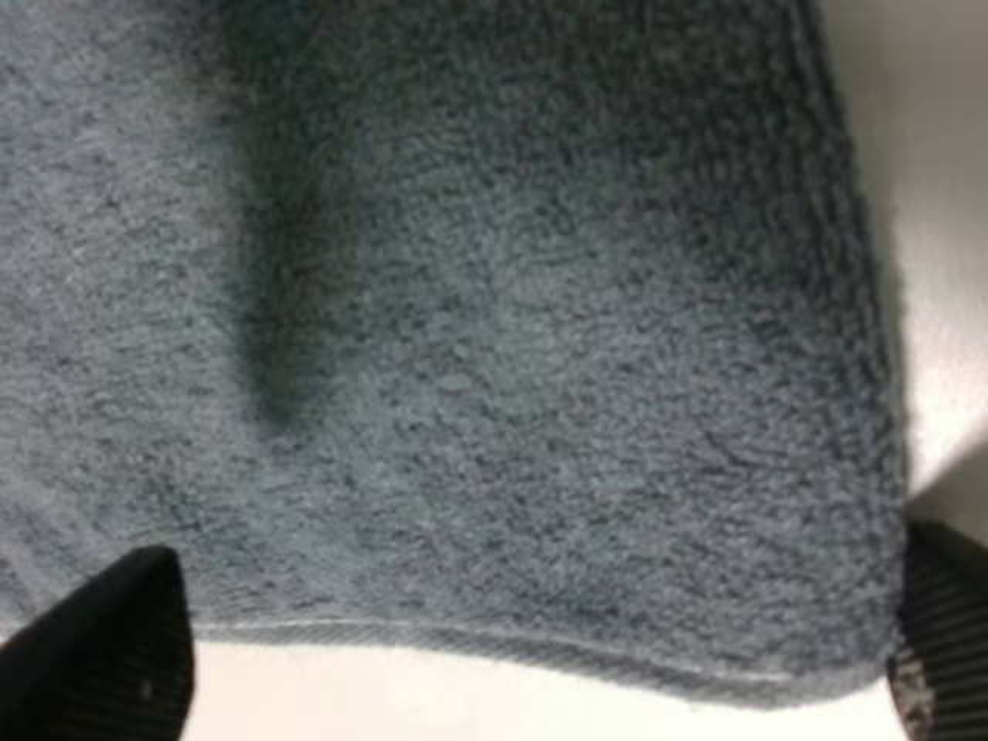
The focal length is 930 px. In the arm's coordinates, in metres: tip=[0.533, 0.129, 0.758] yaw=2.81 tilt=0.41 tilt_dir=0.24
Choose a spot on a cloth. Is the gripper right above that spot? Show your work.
Cloth: pixel (457, 320)
Where the gripper would land: (559, 530)
Error right in the picture ≈ -0.015 m
Error up in the picture ≈ 0.033 m
Picture right, in the arm's axes = (cos(yaw), sin(yaw)) = (cos(2.81), sin(2.81)) = (-0.946, 0.326)
Picture up, in the arm's axes = (-sin(yaw), cos(yaw)) = (-0.326, -0.946)
Move = error right × picture right + error up × picture up = -0.015 × (-0.946, 0.326) + 0.033 × (-0.326, -0.946) = (0.003, -0.036) m
Target = tip + move = (0.533, 0.129) + (0.003, -0.036) = (0.536, 0.093) m
Length of the move = √(0.003² + (-0.036)²) = 0.036 m
Lined up (within 0.02 m)? 0.036 ≥ 0.02, so no
